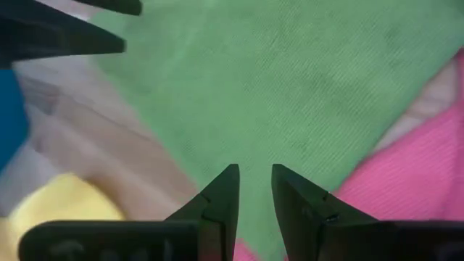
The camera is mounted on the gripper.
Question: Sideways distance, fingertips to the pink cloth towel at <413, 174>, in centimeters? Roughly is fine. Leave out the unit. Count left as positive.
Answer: -8

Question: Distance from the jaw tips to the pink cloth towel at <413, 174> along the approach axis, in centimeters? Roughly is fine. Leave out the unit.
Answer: 1

